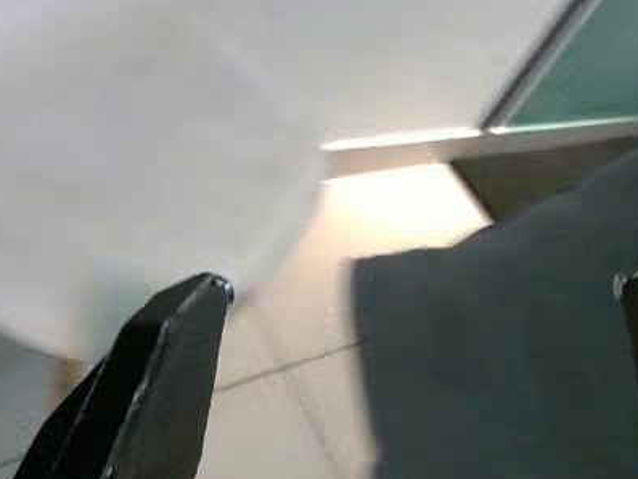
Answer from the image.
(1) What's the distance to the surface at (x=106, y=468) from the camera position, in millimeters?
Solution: 70
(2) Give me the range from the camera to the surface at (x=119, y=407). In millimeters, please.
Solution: 77
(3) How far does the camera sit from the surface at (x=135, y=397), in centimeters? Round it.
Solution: 8
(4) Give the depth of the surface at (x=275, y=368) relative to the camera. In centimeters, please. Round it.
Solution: 98
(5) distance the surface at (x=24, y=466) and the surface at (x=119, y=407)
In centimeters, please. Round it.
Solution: 1
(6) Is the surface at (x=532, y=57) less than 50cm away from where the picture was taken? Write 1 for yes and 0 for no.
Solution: 0
